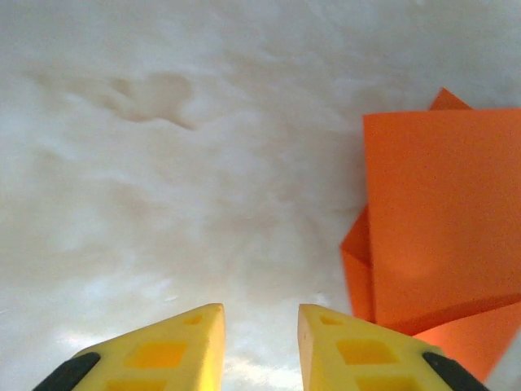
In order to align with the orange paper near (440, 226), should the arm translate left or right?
right
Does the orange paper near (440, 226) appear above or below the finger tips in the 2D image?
above
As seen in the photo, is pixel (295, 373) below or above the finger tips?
below
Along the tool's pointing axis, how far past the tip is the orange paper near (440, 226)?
6.5 cm
